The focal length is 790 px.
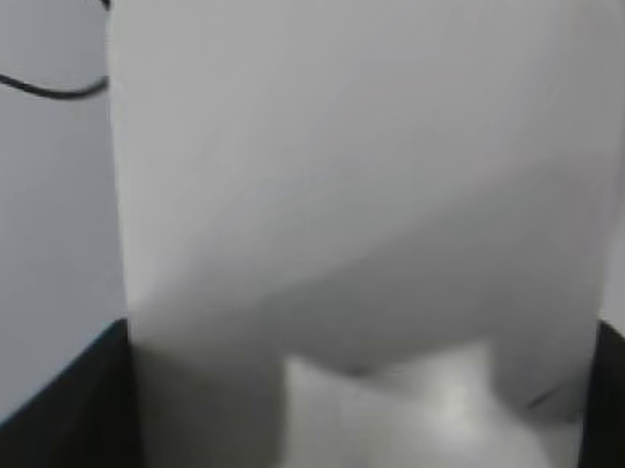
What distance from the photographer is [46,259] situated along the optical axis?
0.747 feet

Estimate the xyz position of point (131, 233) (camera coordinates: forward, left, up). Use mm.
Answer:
(102, 23, 0)

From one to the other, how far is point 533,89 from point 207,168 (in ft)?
0.133

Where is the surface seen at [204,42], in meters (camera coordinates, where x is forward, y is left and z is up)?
(0.094, 0.013, 0.023)

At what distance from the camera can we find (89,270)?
0.227 m

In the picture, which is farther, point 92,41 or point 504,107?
point 92,41

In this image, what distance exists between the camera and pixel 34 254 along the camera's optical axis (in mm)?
228

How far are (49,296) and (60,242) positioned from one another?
0.016 meters

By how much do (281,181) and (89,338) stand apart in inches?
5.93

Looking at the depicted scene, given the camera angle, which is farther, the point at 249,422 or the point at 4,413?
the point at 4,413

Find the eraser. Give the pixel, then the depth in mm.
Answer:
(370, 150), 95 mm

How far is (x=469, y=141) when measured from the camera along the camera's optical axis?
9.4 cm

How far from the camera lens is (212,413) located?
0.364 feet

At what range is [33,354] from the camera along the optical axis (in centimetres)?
23.5

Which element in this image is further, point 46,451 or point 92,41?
point 92,41

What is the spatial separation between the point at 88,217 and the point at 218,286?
0.130 m

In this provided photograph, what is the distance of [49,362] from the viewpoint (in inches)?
9.24

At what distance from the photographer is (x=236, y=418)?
0.111 m
